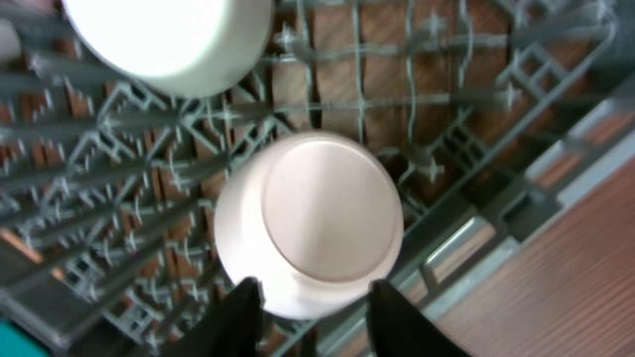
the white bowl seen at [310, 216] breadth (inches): 4.5
